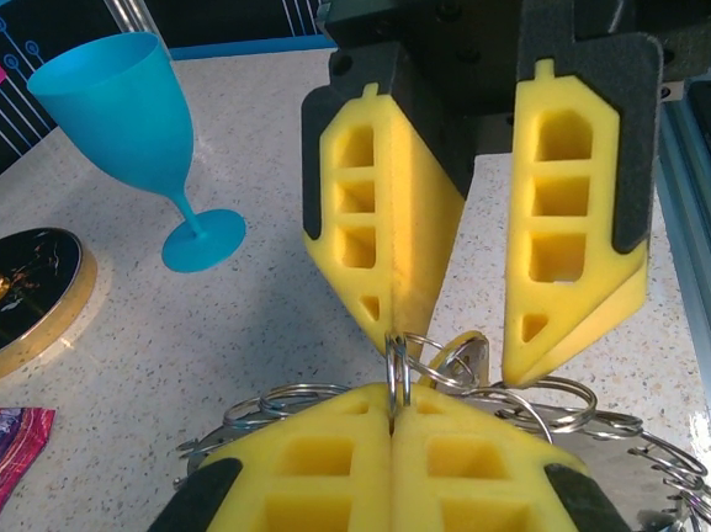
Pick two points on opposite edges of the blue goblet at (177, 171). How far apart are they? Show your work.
Physical size ≈ 18.2 cm
Edges: (79, 46), (236, 246)
Size in the image = √((236 - 79)² + (246 - 46)²) = 254 px
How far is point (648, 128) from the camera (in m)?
0.09
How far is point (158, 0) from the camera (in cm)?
73.2
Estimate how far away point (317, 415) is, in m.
0.08
